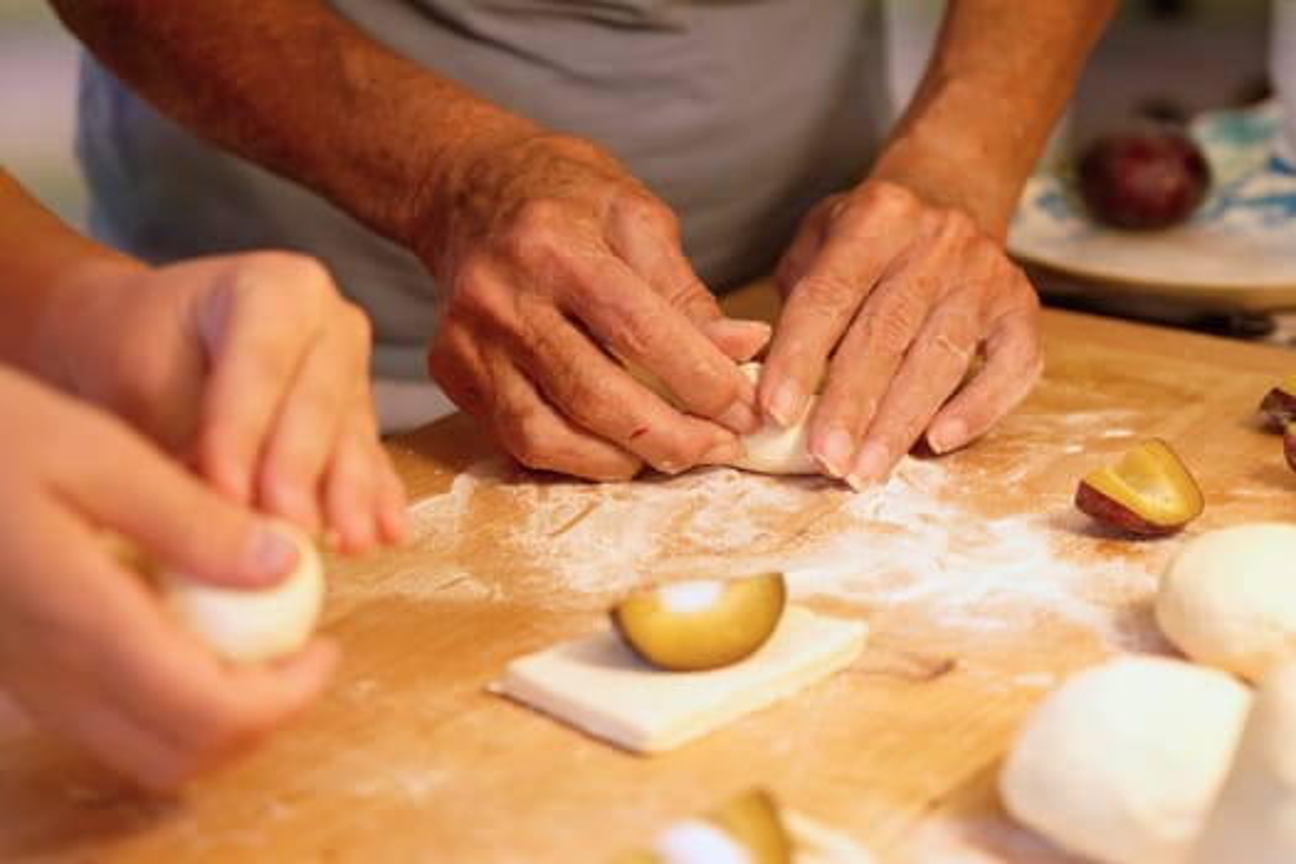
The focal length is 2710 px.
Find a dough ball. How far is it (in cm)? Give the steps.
Location: (253, 608)
Edge pixels: (178, 618), (322, 598)
Apparent span = √((322 − 178)² + (618 − 598)²) = 145 px
True span ≈ 3.5 cm
Depth = focal length × true span / apparent span = 2710 × 3.5 / 145 = 65.4 cm
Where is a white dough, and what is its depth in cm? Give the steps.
Location: (677, 699)
Edge pixels: (499, 689), (860, 650)
Apparent span = √((860 − 499)² + (689 − 650)²) = 363 px
True span ≈ 9.7 cm
Depth = focal length × true span / apparent span = 2710 × 9.7 / 363 = 72.4 cm
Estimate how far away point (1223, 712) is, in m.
0.663
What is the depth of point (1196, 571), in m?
0.746
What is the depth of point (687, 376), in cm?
85.9
